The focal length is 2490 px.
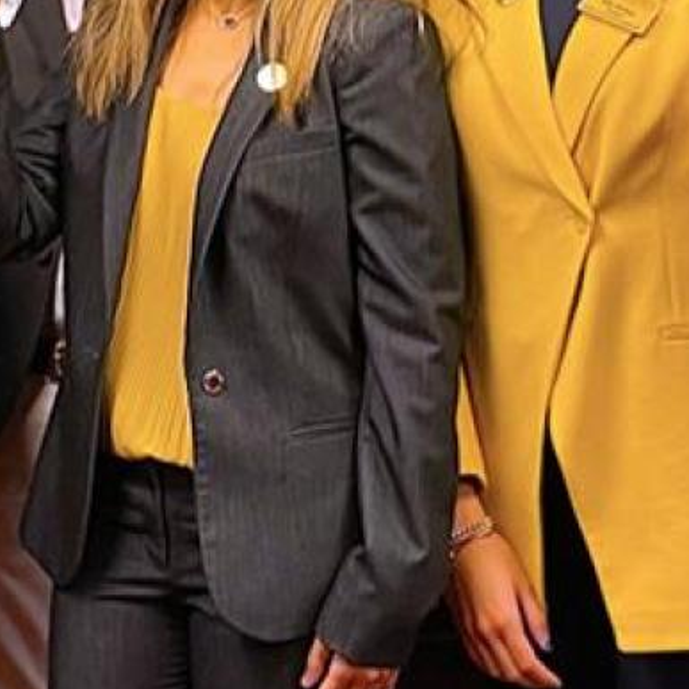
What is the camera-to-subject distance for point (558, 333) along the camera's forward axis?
247 centimetres

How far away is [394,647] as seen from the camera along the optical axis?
2346mm

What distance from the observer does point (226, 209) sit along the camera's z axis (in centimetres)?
235

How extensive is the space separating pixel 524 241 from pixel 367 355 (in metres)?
0.21

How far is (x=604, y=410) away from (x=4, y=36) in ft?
2.61

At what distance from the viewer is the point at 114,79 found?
2461 millimetres

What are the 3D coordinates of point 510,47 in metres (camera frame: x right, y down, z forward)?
(0.16, -0.29, 2.47)

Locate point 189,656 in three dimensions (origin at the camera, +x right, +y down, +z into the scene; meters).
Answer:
(-0.15, 0.30, 2.44)

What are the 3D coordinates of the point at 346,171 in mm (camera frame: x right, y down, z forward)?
(2, -164, 2367)

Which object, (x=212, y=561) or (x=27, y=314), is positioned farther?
(x=27, y=314)

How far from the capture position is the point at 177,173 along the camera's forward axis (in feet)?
7.85

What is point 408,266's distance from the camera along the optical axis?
235 cm

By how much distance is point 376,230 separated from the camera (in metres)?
2.35

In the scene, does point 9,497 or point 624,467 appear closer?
point 624,467

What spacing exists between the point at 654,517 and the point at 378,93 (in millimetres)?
504

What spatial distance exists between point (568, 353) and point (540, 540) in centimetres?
19

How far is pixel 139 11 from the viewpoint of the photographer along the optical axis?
2.48m

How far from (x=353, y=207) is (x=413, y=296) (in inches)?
4.1

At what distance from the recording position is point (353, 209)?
2.37 meters

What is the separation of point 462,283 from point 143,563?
410 mm

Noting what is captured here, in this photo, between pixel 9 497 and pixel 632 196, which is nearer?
pixel 632 196
